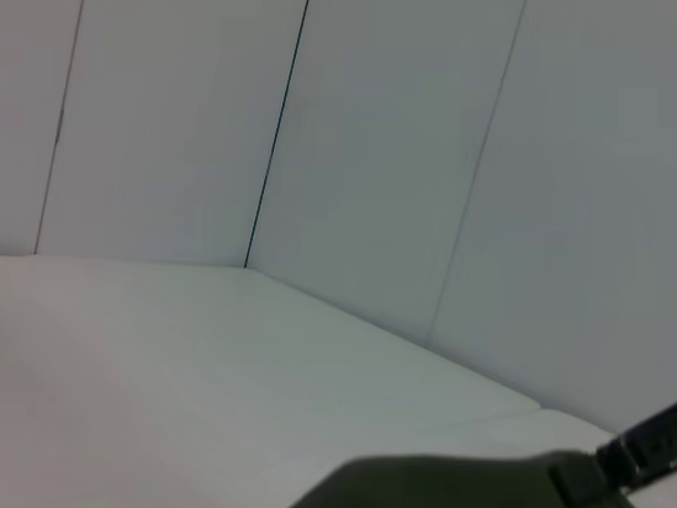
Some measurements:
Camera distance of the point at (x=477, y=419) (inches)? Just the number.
32.0
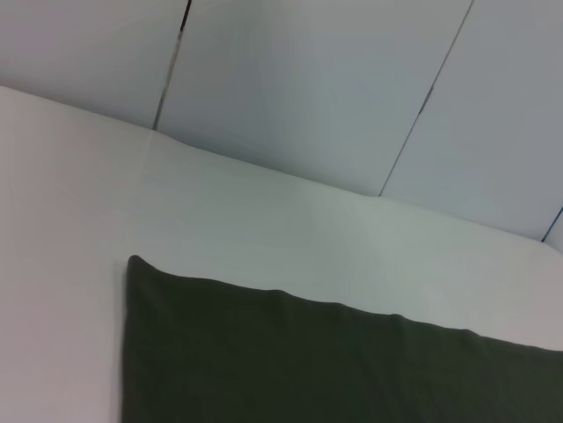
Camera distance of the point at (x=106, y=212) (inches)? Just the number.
20.6
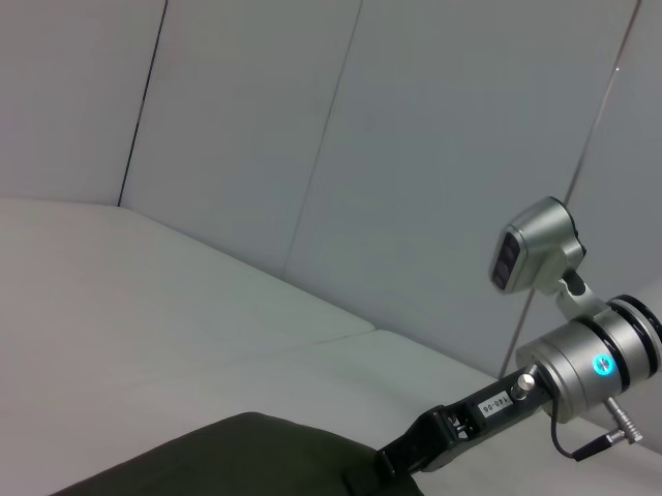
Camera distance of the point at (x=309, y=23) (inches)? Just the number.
40.2
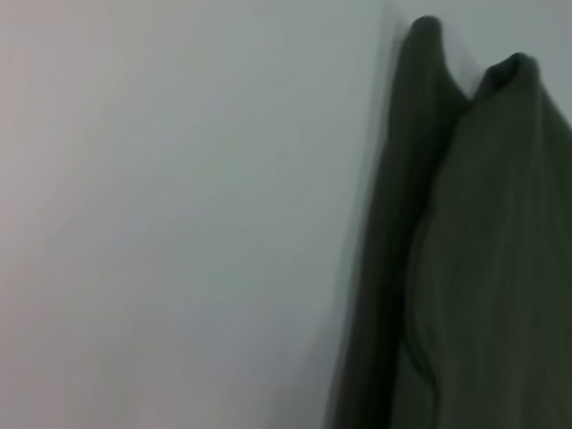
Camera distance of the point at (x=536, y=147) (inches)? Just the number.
12.7
